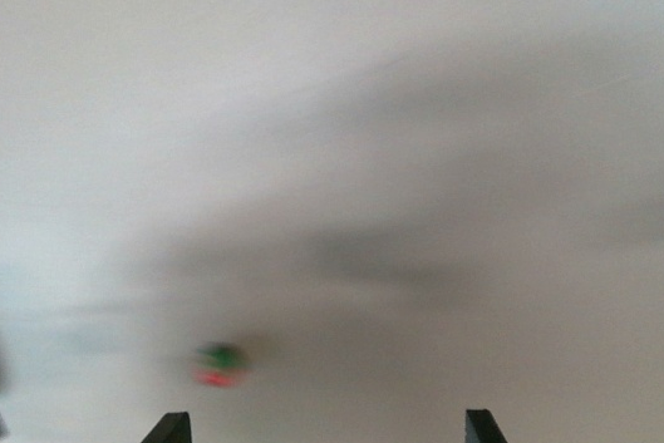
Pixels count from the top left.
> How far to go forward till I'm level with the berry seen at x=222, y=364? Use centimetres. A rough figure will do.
It's 25 centimetres.
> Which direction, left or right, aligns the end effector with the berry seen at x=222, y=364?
Left, as far as I can tell.
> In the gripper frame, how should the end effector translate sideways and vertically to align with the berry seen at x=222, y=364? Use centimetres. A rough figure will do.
The gripper should go 11 centimetres to the left and 7 centimetres down.
